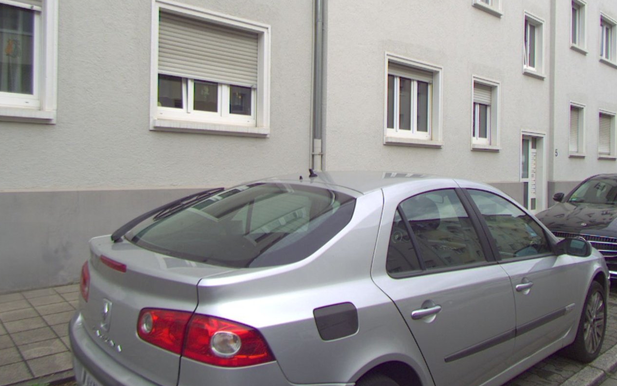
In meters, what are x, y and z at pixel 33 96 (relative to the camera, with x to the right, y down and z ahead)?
(-3.06, -1.03, 5.23)

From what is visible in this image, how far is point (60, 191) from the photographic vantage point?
204 inches

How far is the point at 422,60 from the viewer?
30.2 ft

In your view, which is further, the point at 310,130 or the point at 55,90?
the point at 310,130

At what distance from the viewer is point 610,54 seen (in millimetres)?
16964

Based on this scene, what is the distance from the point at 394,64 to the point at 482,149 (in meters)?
3.29

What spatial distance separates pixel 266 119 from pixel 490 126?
6.63m

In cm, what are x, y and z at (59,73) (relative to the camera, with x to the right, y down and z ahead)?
(-274, -126, 518)

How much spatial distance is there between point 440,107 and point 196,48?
5.38m

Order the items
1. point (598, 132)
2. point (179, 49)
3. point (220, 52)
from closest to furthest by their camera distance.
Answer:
1. point (179, 49)
2. point (220, 52)
3. point (598, 132)

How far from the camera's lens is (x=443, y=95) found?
9735 mm

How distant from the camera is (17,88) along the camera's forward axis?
5158mm

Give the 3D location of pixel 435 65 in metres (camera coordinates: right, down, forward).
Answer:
(2.54, -2.47, 9.58)

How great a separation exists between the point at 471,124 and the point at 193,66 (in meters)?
6.55

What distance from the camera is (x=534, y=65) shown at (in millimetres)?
13271

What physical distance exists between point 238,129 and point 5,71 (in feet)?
9.36

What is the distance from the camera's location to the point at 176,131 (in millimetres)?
6157

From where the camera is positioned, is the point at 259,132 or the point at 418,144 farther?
the point at 418,144

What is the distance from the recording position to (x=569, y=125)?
555 inches

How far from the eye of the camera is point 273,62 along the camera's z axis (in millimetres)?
7111

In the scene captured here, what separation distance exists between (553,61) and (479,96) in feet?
13.3

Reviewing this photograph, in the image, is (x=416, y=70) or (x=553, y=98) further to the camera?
(x=553, y=98)

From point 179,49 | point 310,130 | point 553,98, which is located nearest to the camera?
point 179,49
